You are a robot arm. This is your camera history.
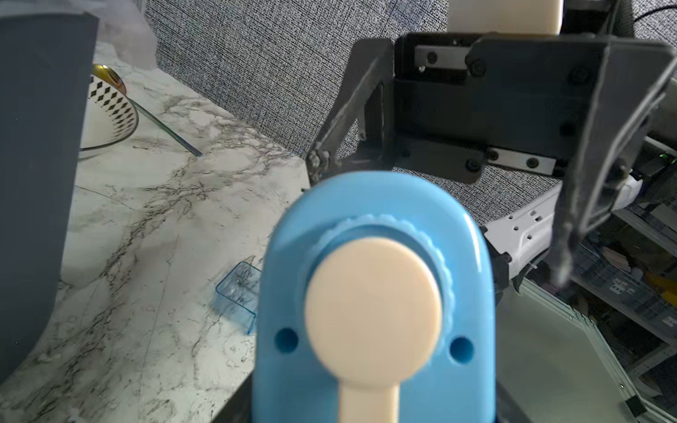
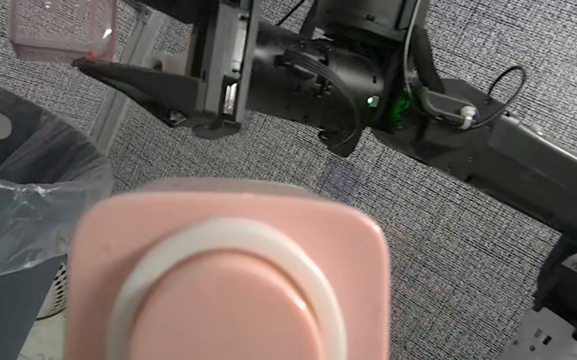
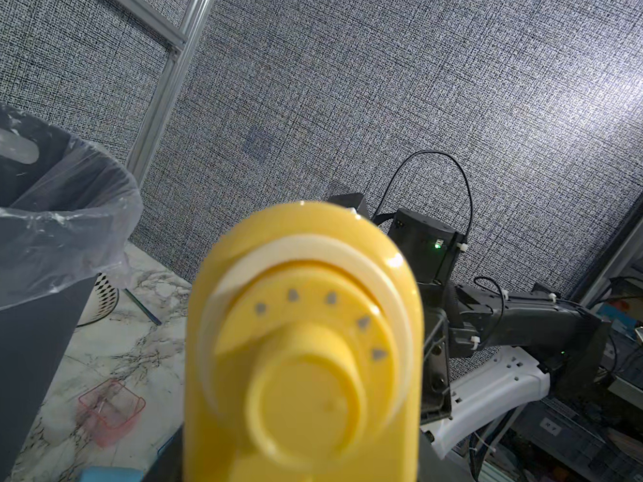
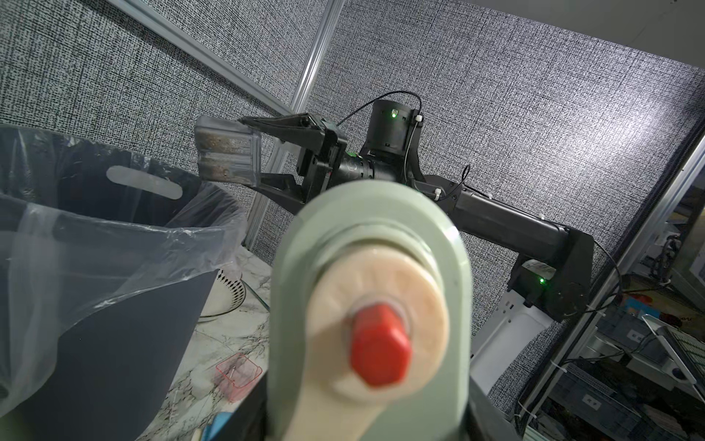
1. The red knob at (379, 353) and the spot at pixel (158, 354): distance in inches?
12.6
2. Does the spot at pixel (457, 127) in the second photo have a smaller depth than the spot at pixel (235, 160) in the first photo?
Yes
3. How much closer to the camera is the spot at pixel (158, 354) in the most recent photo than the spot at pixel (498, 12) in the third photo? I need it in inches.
14.8
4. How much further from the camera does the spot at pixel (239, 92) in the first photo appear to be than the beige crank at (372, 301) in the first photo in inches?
24.4
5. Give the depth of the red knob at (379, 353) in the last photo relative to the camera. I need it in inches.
2.0
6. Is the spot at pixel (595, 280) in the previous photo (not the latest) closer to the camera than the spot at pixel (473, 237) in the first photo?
No
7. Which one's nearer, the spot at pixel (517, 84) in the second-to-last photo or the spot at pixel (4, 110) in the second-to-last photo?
spot at pixel (4, 110) in the second-to-last photo
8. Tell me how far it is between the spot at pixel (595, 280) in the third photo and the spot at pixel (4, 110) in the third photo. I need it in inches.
35.3
